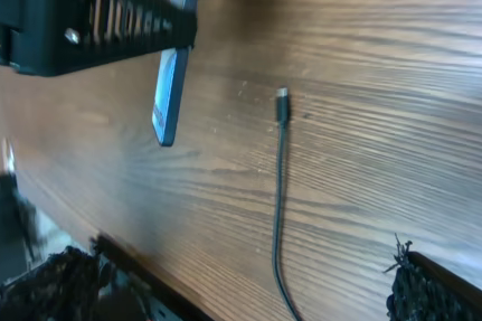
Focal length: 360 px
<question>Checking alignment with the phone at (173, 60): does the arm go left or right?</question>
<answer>left</answer>
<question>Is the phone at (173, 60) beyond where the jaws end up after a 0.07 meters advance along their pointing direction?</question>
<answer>Yes</answer>
